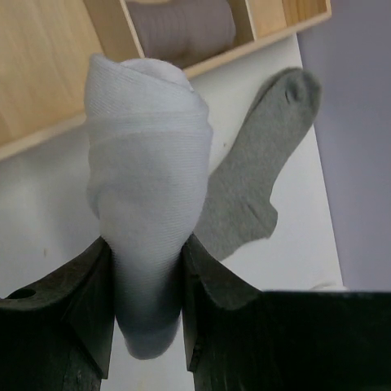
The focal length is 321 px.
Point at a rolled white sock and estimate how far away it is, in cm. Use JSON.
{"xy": [146, 156], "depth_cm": 10.3}
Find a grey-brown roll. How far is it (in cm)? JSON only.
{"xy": [178, 28], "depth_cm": 22.0}
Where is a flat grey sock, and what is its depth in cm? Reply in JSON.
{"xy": [251, 180], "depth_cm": 33.5}
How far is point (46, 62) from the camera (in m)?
0.219
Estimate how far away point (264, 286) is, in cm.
37.7
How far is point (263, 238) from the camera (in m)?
0.365
